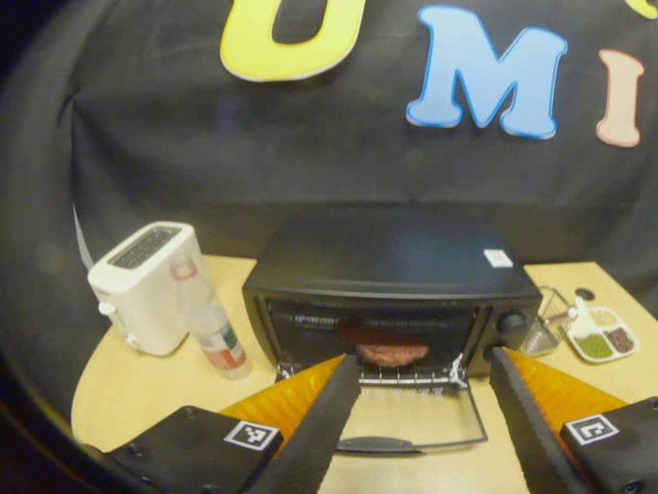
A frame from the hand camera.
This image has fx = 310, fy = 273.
Which is the more faraway one, the red label at [221, 340] or the spot at [521, 260]? Tell me briefly.
Answer: The spot at [521, 260] is further.
Could you check which is nearer to the camera, the black electric oven at [390, 277] or the spot at [434, 122]? Tell me briefly.
Answer: The black electric oven at [390, 277], it seems.
If I'm looking through this camera, how far away is the round reddish-brown patty at [390, 350] in mm? Tell me briefly.
Answer: It's about 357 mm away.
closest to cam between the spot at [543, 253] and the spot at [579, 371]? Tell me briefly.
Answer: The closer one is the spot at [579, 371].
Tell me the distance from the camera to the spot at [469, 439]. Report lengths in mm. Tell me briefly.
Answer: The depth is 276 mm.
